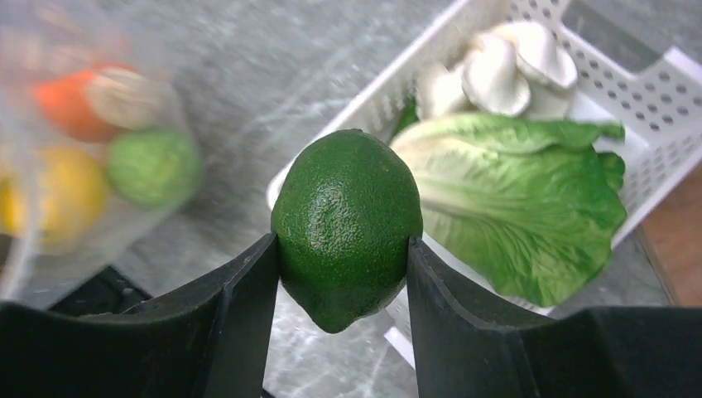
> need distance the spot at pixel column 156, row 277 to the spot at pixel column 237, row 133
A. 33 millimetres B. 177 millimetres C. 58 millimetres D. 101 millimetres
B.
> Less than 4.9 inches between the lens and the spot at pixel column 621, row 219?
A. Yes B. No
B.
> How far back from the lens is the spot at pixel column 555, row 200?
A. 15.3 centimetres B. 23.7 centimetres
B.
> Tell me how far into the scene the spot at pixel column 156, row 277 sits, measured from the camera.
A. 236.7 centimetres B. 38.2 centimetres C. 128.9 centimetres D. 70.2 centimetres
B.
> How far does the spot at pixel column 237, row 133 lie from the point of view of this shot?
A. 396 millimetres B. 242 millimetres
A.
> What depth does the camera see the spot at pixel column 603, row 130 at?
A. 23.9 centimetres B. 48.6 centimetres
A.
